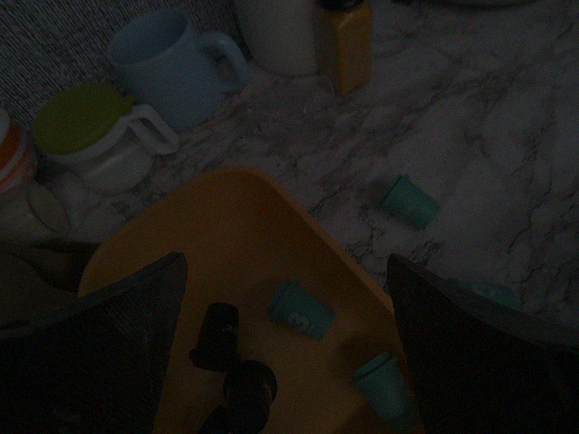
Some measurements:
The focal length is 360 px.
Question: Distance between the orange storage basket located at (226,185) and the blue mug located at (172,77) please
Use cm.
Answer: 13.7

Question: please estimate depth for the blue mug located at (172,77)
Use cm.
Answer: 33.9

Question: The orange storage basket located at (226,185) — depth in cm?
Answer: 28.6

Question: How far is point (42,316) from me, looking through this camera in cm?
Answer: 8.4

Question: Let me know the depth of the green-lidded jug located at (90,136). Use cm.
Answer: 30.4

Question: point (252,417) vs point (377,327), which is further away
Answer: point (377,327)

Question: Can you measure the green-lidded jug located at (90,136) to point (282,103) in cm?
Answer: 18.0

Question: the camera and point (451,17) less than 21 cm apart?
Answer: nope

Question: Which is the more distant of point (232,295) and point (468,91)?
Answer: point (468,91)

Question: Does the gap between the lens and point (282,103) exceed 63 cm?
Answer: nope

